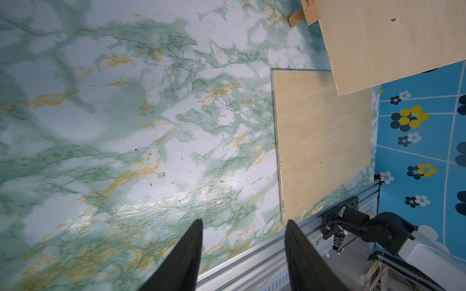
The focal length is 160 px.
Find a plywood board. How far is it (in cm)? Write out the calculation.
Location: (322, 122)
Endpoints: (320, 71), (328, 193)
Span in the image = √((328 - 320)² + (193 - 71)²) = 122 px
Actual span ≈ 30.1 cm
Depth = focal length × actual span / span in the image = 160 × 30.1 / 122 = 39.5 cm
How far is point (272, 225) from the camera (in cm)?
34.1
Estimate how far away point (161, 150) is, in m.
0.212
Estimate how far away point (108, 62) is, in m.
0.176
